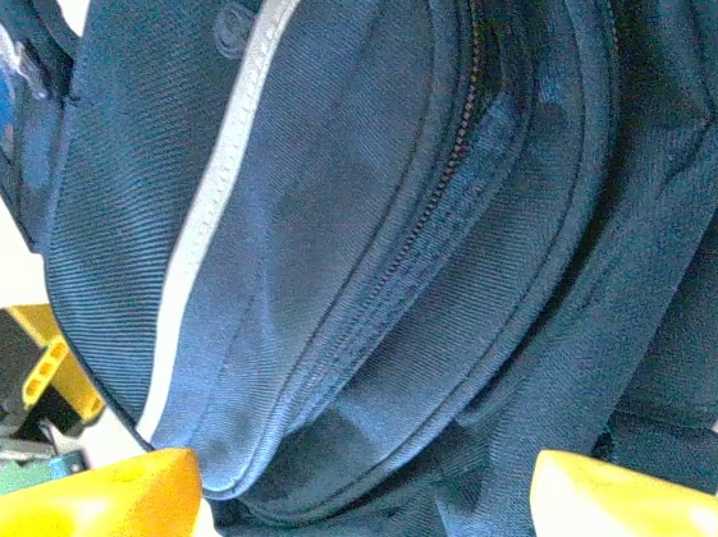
- Give the lateral move that would center the gripper on the bag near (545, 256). Measure in cm. Return JSON. Use signs: + is left.
- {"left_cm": -4.5}
- Along the approach vector, what's the offset from the TCP to the bag in cm? Return JSON.
- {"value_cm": 4.8}
- tell me up or down in the wrist image to point at the bag
Return JSON.
- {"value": "up"}
